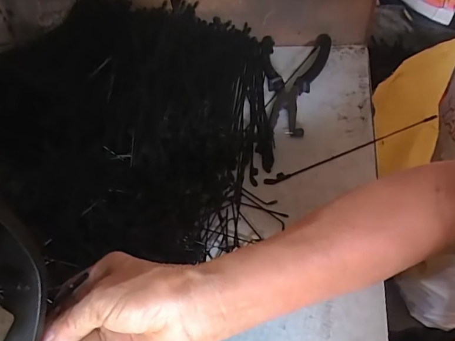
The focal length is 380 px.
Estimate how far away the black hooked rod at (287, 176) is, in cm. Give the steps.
Endpoints: (264, 183), (435, 114)
Real size ≈ 19.6 cm
Size in pixels = √((435 − 264)² + (183 − 114)²) = 184 px
Distance from the camera = focal length × real size ÷ size in pixels = 380 × 19.6 ÷ 184 = 40.5 cm
